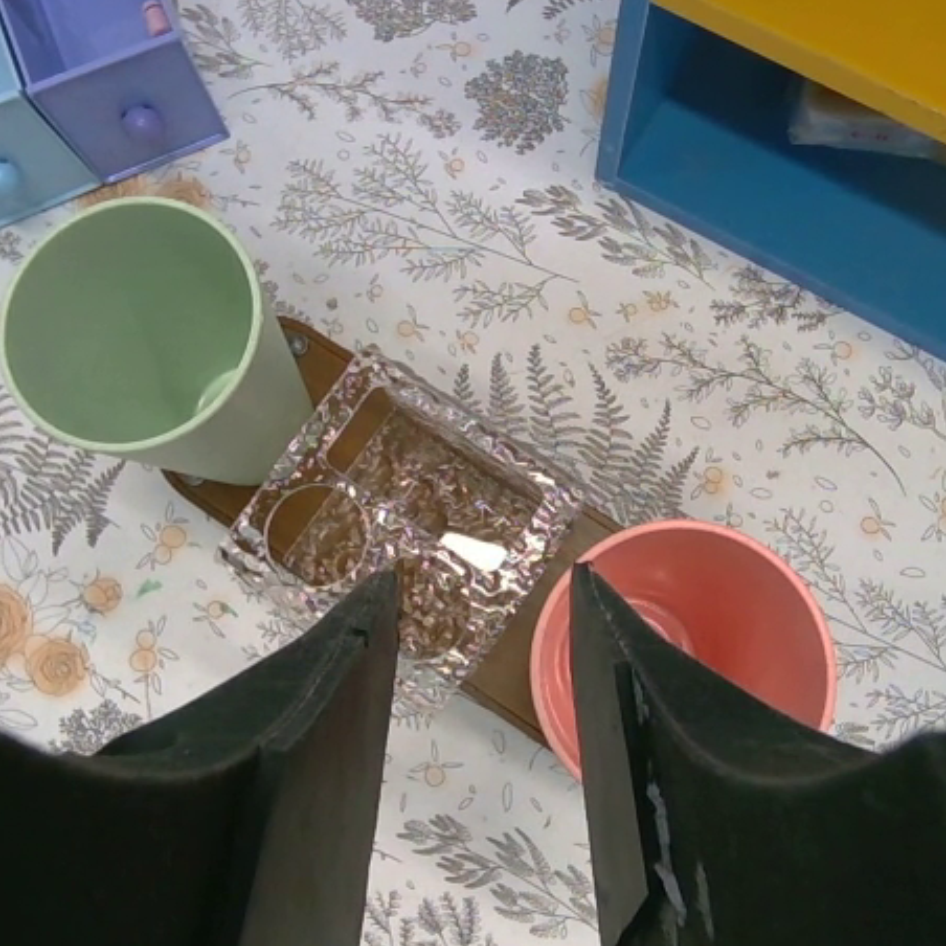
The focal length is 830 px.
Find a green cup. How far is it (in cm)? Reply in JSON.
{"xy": [143, 354], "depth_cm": 33.9}
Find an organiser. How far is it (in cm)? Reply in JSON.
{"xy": [147, 88], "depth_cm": 39.9}
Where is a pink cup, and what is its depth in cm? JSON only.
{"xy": [706, 584], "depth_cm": 28.5}
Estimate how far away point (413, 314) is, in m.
0.426
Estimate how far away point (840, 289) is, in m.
0.409
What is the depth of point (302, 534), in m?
0.297
